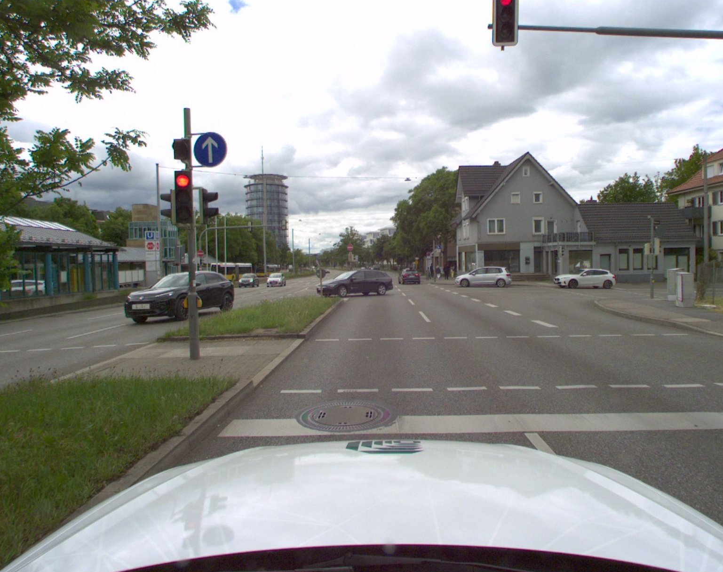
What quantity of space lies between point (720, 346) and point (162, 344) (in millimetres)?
10945

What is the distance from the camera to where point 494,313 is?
14.8 m

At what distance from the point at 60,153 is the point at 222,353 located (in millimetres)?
5377

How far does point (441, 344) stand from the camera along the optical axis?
898 centimetres

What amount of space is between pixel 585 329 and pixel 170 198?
9.59 meters

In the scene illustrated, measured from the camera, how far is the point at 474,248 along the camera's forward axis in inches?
1758

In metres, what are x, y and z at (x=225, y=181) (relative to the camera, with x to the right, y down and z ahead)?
(-2.35, -1.80, 7.98)

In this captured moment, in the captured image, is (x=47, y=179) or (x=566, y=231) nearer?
(x=47, y=179)

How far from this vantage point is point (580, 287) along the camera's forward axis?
3313 centimetres

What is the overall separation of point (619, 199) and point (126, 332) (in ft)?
169

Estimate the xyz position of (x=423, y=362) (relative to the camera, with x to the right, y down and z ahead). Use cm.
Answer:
(101, 121, 732)

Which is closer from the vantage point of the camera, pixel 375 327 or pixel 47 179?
pixel 47 179

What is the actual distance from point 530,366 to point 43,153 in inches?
257

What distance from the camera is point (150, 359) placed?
320 inches

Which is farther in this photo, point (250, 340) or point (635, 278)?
point (635, 278)

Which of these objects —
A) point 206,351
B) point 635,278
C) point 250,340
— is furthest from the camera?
point 635,278

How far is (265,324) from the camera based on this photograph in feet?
35.8

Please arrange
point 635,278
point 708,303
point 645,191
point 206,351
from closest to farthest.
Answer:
point 206,351 < point 708,303 < point 635,278 < point 645,191

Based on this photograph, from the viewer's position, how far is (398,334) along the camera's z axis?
10537mm

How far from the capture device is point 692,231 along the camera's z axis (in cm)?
3883

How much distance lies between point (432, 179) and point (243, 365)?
57.5 m

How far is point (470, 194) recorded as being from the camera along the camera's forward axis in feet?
150

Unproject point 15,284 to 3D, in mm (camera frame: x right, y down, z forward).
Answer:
(-2742, -19, 3736)
